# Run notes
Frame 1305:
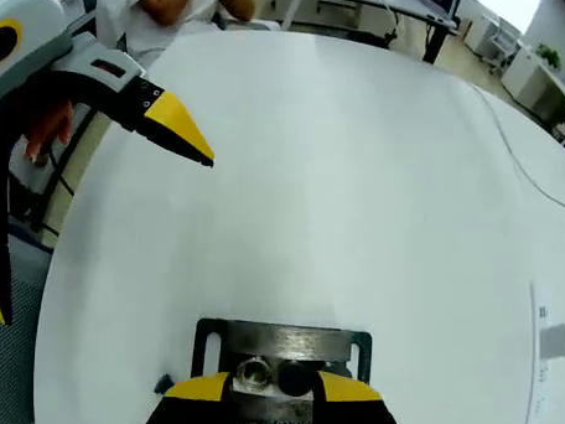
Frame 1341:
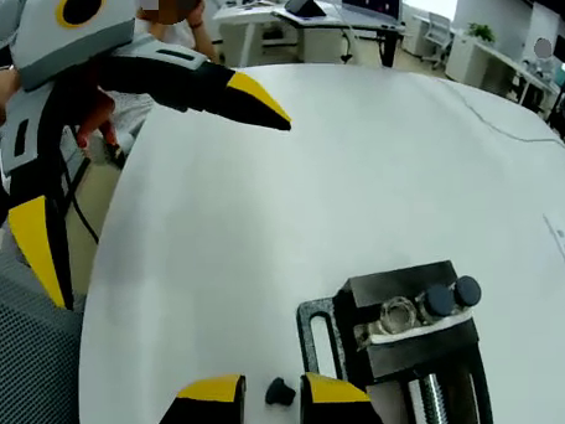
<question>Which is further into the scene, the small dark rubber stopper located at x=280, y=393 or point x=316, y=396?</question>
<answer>The small dark rubber stopper located at x=280, y=393.</answer>
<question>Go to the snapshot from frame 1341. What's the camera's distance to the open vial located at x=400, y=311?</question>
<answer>12.4 cm.</answer>
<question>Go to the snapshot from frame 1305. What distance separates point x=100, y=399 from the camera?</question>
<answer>13.7 cm.</answer>
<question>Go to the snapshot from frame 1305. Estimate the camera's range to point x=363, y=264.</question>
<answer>21.4 cm.</answer>
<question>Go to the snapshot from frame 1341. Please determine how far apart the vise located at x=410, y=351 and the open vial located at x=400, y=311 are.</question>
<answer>2.3 cm.</answer>
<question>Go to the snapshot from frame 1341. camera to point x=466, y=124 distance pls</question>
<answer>36.5 cm.</answer>
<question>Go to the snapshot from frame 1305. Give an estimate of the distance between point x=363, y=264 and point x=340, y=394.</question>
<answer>15.0 cm.</answer>
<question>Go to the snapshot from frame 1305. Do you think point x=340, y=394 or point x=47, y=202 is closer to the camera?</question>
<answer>Point x=340, y=394.</answer>
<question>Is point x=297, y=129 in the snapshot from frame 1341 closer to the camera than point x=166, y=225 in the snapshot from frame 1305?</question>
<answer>No.</answer>
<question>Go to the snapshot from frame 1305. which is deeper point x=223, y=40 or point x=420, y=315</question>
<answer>Point x=223, y=40.</answer>
